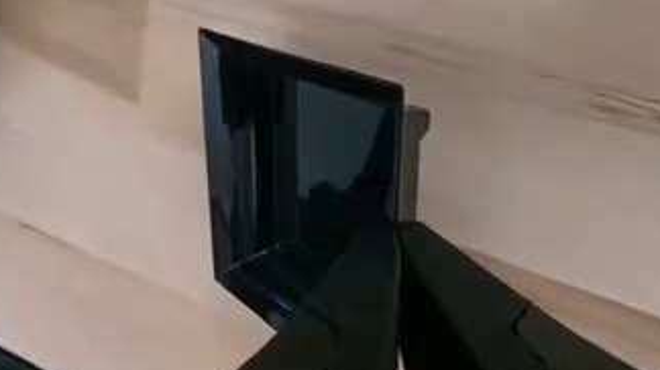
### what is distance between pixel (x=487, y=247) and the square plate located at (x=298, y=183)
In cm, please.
4.5

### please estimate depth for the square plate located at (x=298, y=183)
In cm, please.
13.7

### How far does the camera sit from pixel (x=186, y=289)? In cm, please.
18.9

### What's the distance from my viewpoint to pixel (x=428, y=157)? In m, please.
0.147

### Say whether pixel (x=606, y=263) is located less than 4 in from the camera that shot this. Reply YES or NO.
NO

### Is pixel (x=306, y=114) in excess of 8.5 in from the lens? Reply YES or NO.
NO

